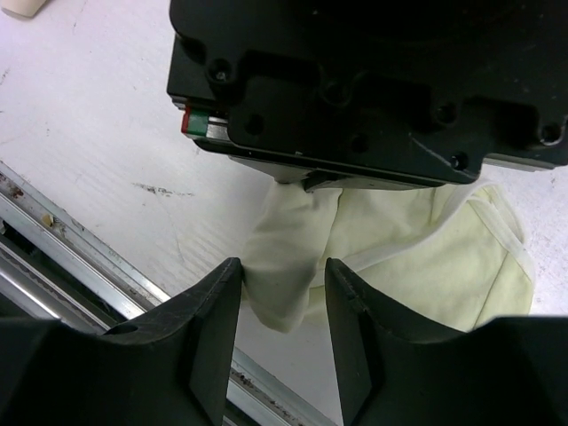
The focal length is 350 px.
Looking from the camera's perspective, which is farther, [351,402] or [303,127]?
[351,402]

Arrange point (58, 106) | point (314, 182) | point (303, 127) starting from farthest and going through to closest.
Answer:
point (58, 106), point (314, 182), point (303, 127)

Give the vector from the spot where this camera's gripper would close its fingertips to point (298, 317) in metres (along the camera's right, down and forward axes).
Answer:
(0.010, 0.029, 0.008)

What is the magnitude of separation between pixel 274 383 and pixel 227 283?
0.297ft

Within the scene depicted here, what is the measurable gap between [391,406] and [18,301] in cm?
19.0

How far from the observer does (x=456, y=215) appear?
18.1 centimetres

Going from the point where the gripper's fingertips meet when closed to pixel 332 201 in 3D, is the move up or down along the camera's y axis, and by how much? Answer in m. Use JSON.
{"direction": "up", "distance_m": 0.023}

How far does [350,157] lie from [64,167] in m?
0.17

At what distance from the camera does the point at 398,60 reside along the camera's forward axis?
59 mm

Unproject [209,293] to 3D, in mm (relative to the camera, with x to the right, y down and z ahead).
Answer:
(-20, 23, 98)

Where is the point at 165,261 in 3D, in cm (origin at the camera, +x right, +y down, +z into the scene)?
(-5.9, 2.5, 17.7)

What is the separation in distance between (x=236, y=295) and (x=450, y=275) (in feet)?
0.38

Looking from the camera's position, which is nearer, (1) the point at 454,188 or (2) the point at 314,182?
(2) the point at 314,182

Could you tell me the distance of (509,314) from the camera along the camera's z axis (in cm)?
18.8

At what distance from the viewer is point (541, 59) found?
0.06m

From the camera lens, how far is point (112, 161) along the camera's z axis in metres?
0.18

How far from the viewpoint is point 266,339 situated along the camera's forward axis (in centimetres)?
17.9

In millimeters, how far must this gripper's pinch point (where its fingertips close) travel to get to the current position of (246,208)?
39

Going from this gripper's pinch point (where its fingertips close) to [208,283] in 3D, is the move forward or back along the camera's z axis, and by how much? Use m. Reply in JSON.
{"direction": "back", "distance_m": 0.043}

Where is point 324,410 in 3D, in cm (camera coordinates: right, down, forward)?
(2.2, 10.3, 18.0)

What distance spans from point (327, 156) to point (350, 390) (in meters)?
0.06

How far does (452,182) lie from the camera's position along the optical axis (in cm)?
6.9

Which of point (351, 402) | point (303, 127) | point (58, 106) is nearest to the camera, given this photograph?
point (303, 127)

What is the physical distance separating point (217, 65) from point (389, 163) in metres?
0.04

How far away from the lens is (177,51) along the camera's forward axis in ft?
0.20

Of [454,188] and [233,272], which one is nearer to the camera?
[233,272]

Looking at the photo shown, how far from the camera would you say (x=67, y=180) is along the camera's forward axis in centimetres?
17.5
